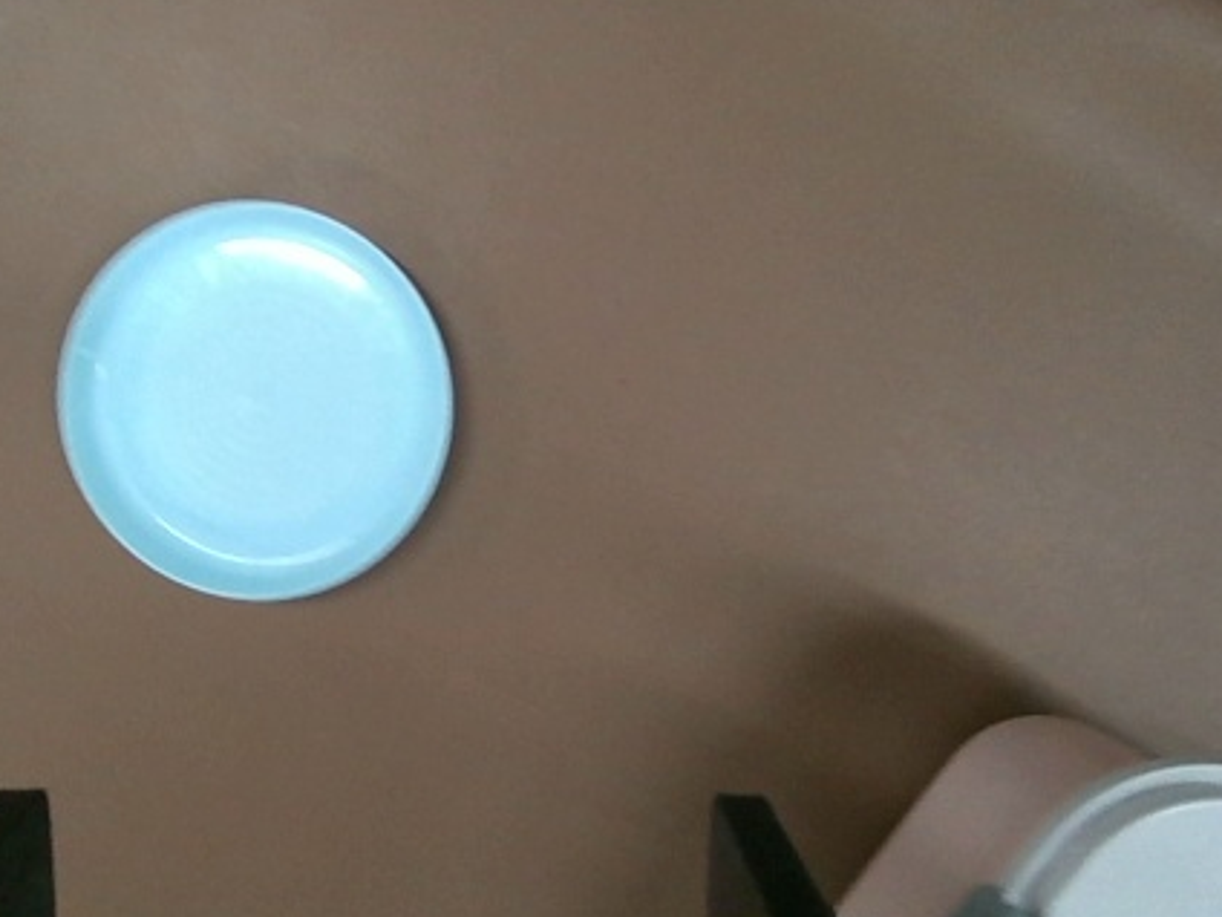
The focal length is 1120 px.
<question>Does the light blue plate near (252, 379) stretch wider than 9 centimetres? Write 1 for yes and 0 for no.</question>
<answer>1</answer>
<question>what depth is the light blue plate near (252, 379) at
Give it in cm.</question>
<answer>53.2 centimetres</answer>
